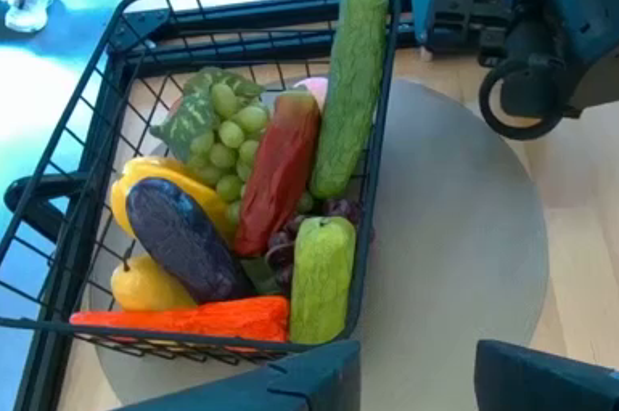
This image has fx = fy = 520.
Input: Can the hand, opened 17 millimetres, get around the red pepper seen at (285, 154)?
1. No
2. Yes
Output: 1.
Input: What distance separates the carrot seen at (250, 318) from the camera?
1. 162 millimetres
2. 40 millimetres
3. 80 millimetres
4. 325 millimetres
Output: 4.
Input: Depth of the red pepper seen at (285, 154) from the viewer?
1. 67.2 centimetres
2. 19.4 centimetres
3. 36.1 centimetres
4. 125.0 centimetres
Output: 3.
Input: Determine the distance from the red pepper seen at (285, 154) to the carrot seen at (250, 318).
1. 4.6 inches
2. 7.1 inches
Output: 1.
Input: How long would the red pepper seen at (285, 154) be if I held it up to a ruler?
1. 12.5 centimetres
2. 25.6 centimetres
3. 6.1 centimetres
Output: 1.
